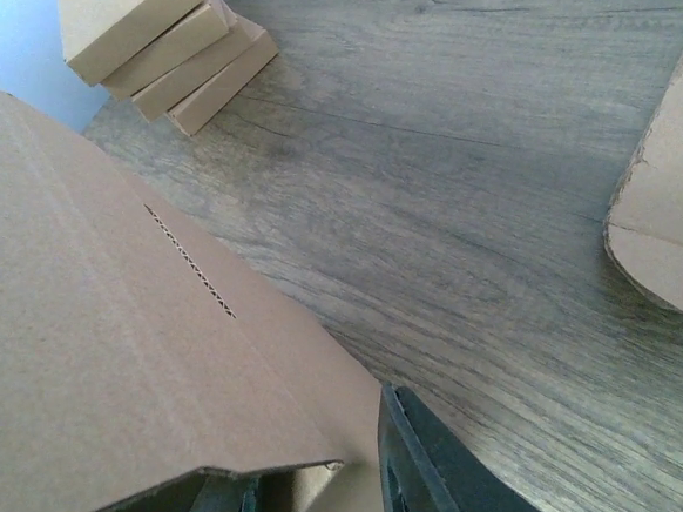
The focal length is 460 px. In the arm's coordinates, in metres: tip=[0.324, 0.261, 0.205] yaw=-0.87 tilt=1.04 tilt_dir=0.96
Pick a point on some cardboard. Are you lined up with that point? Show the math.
Cardboard: at (649, 223)
Spot straight below the gripper: (464, 483)
Gap right in the image: about 0.122 m
Gap up in the image: about 0.125 m
Image right, in the arm's axes = (cos(yaw), sin(yaw)) = (cos(-0.87), sin(-0.87)) = (0.645, -0.764)
Image up, in the arm's axes = (-sin(yaw), cos(yaw)) = (0.764, 0.645)
Move = gap right * image right + gap up * image up = 0.122 * (0.645, -0.764) + 0.125 * (0.764, 0.645) = (0.174, -0.013) m
New position = tip + move = (0.324, 0.261) + (0.174, -0.013) = (0.498, 0.248) m
Distance to move = sqrt(0.174^2 + (-0.013)^2) = 0.174 m
Lined up (within 0.02 m)? 0.174 >= 0.02, so no
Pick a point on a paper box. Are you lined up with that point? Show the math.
Paper box: at (167, 92)
Spot straight below the gripper: (464, 483)
Gap right in the image: about -0.226 m
Gap up in the image: about 0.349 m
Image right, in the arm's axes = (cos(yaw), sin(yaw)) = (cos(-0.87), sin(-0.87)) = (0.645, -0.764)
Image up, in the arm's axes = (-sin(yaw), cos(yaw)) = (0.764, 0.645)
Move = gap right * image right + gap up * image up = -0.226 * (0.645, -0.764) + 0.349 * (0.764, 0.645) = (0.121, 0.398) m
New position = tip + move = (0.324, 0.261) + (0.121, 0.398) = (0.445, 0.659) m
Distance to move = sqrt(0.121^2 + 0.398^2) = 0.416 m
Lined up (within 0.02 m)? 0.416 >= 0.02, so no
